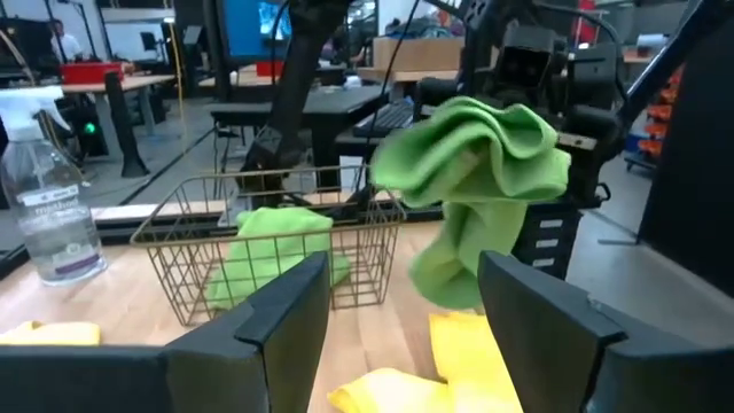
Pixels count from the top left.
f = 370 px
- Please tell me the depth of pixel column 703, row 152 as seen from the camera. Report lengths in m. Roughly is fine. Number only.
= 1.91
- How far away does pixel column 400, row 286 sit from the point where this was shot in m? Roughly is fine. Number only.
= 0.51
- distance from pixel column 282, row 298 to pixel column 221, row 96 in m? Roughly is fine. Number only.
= 1.23
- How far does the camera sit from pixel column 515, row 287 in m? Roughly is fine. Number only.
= 0.08
